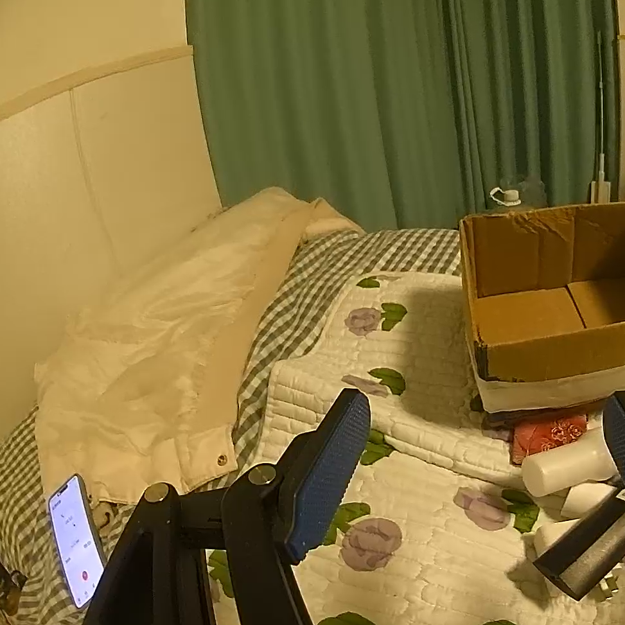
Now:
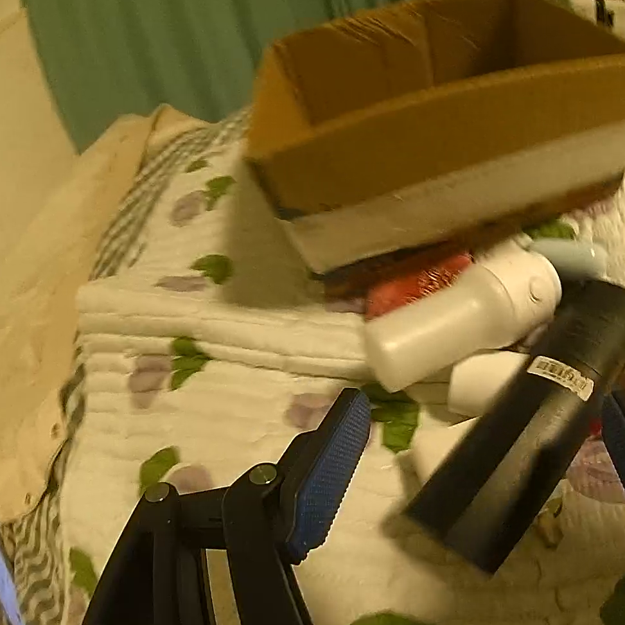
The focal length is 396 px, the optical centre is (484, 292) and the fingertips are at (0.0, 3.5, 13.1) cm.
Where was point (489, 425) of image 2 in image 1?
[587, 523]
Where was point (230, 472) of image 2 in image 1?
[415, 529]
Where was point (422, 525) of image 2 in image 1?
[539, 572]
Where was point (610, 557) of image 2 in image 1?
out of view
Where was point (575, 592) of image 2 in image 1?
out of view
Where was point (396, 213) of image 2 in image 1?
[554, 390]
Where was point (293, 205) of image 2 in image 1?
[495, 375]
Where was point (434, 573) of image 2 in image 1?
[536, 605]
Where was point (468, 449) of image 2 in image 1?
[577, 534]
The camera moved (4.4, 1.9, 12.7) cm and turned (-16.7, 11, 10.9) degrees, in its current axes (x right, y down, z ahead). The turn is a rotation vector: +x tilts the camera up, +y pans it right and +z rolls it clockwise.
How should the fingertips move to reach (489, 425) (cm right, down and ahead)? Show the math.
Match in image 1: (587, 523)
Lens distortion: too large to triangulate
Estimated depth ~ 14.9 cm
Right of the camera ~ 0.2 cm
Down from the camera ~ 5.2 cm
Offset = (right, down, depth) - fingertips = (0.2, 5.2, 14.9) - (0.0, 3.5, 13.1) = (0.2, 1.7, 1.8) cm
Between the fingers? no
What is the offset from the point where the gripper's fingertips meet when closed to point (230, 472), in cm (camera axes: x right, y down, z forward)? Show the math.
Match in image 1: (415, 529)
Lens distortion: too large to triangulate
Estimated depth ~ 14.1 cm
Right of the camera ~ -11.7 cm
Down from the camera ~ 8.3 cm
Offset = (right, down, depth) - fingertips = (-11.7, 8.3, 14.1) - (0.0, 3.5, 13.1) = (-11.7, 4.8, 1.0) cm
Between the fingers? no
